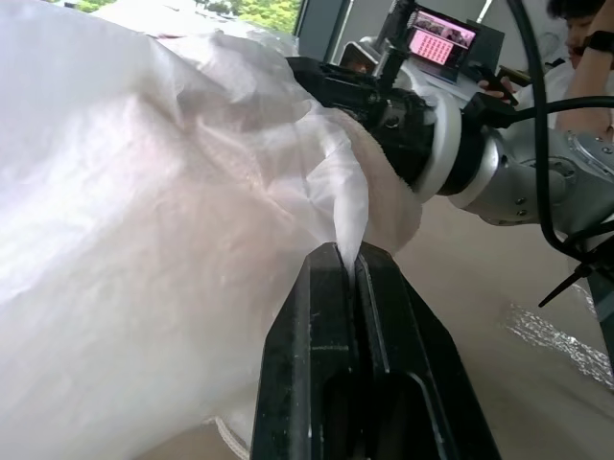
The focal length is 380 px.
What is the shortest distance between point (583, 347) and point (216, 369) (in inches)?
13.23

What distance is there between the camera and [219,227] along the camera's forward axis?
0.334 feet

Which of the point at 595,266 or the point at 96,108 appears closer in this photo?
the point at 96,108

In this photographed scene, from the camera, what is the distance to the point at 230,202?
4.19 inches

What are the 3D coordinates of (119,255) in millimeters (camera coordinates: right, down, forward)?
(-45, 6, 91)

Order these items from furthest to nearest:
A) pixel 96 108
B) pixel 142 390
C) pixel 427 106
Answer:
pixel 427 106 → pixel 96 108 → pixel 142 390

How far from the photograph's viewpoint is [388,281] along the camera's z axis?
0.073m

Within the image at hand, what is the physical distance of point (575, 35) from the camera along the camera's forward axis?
913mm

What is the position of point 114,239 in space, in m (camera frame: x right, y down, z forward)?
(-0.047, 0.002, 0.093)

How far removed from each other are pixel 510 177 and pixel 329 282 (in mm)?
172

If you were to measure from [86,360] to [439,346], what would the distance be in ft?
0.235

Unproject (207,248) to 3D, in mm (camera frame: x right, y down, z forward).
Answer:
(-25, 5, 97)

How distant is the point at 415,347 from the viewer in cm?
6.1

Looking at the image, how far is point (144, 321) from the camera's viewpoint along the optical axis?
85 mm

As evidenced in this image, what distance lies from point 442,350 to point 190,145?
0.089 meters

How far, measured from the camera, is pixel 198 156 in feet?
0.369

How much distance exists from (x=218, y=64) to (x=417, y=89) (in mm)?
110

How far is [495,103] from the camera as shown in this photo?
0.199 m

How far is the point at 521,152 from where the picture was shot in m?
0.203

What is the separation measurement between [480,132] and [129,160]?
6.78 inches

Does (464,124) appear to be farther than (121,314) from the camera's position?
Yes

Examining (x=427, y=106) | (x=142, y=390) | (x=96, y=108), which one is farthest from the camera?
(x=427, y=106)

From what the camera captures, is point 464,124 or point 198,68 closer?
point 198,68
